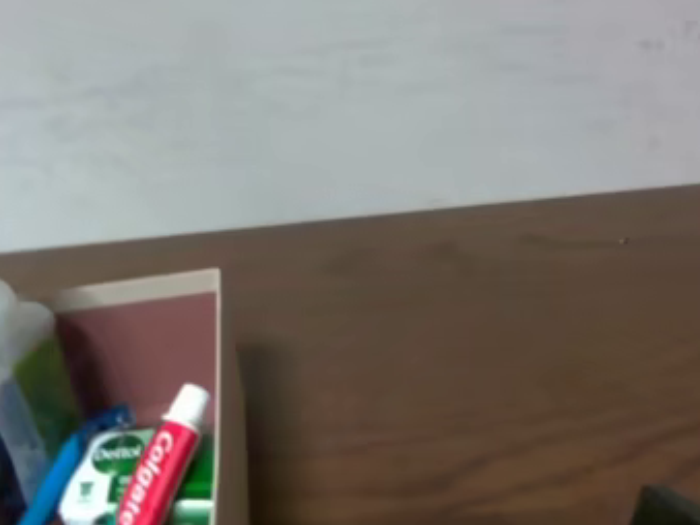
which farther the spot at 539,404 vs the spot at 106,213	The spot at 106,213.
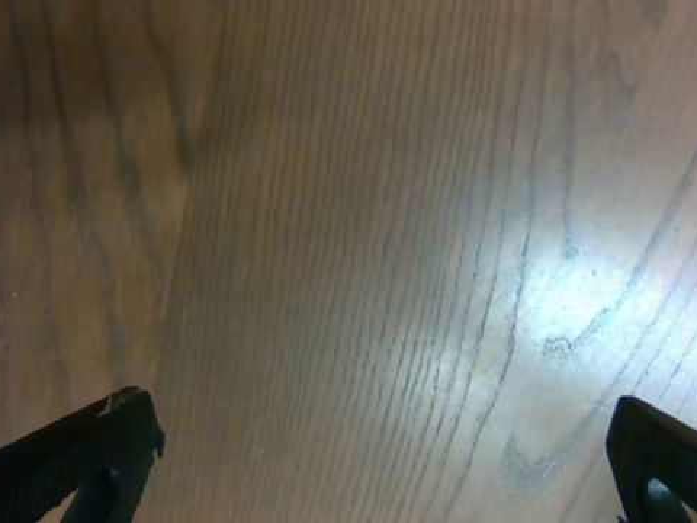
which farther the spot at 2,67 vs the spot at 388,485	The spot at 388,485.
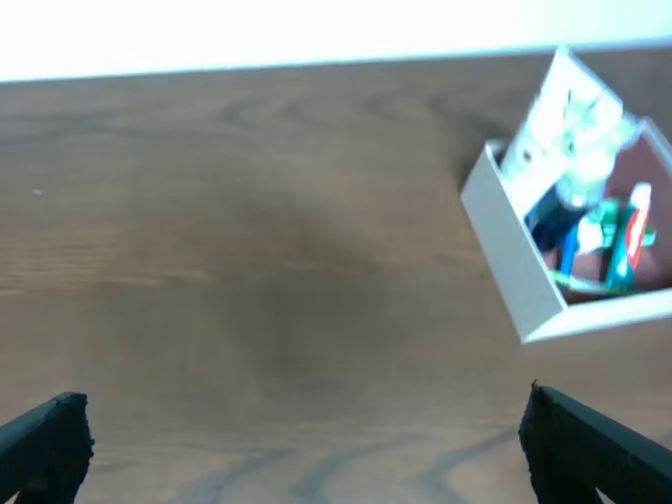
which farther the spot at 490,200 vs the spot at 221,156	The spot at 221,156.
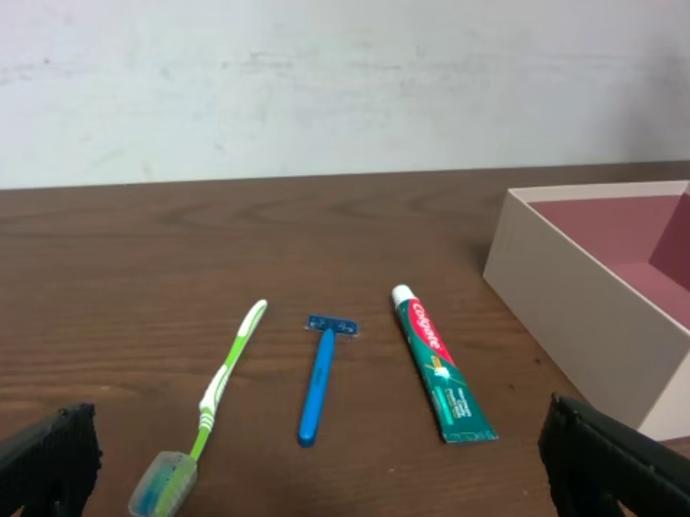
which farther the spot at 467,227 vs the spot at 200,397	The spot at 467,227.
